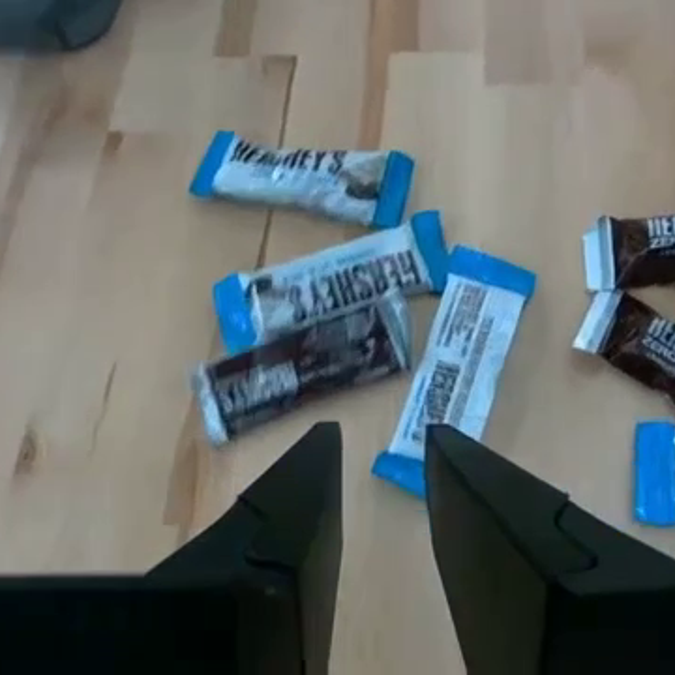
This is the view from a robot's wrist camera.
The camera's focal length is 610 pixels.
The side of the gripper that the candy at pixel 300,366 is on is the left.
Looking through the camera, the candy at pixel 300,366 is about 8.8 inches away.
